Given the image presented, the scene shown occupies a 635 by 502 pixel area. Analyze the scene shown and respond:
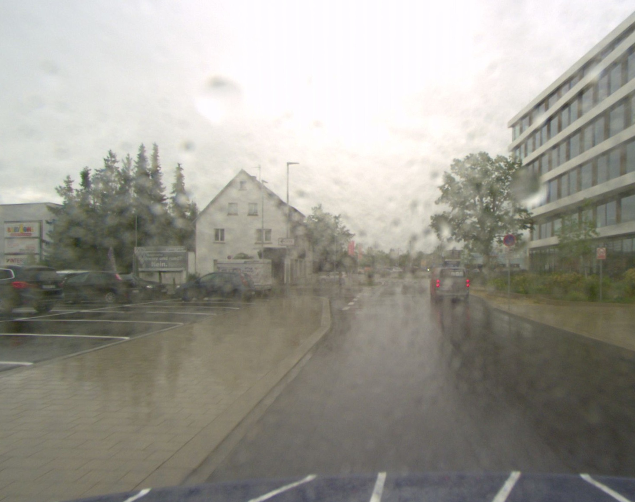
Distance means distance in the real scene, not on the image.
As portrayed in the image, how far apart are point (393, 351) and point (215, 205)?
122ft

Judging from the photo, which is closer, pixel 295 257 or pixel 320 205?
pixel 295 257

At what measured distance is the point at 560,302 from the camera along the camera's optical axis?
50.0ft

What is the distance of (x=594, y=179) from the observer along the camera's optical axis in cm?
3844

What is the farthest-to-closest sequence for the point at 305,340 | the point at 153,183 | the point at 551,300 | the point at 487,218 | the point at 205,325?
the point at 153,183
the point at 487,218
the point at 551,300
the point at 205,325
the point at 305,340

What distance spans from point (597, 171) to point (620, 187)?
18.3 ft

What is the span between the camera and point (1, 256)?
62857mm

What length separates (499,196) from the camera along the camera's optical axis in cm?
4249

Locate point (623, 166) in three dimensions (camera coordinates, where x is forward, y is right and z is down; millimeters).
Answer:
(33928, 29340, -8132)

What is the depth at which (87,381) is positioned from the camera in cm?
652

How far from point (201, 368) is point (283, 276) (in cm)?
3641

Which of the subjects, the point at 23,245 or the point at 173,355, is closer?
the point at 173,355

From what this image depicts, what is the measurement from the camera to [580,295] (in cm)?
1531

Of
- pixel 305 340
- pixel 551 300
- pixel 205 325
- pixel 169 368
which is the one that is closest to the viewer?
pixel 169 368

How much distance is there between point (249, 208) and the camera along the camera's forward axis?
4254 cm

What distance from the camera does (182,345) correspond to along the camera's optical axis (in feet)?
30.9

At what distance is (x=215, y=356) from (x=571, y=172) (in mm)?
50214

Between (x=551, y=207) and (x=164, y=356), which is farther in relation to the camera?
(x=551, y=207)

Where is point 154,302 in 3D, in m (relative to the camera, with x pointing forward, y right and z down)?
(21.24, -7.82, 2.59)

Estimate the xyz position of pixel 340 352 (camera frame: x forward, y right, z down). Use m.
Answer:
(8.44, 0.56, 2.20)

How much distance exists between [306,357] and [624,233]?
4067cm

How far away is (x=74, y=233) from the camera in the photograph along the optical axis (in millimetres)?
48674

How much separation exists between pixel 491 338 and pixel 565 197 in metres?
44.6
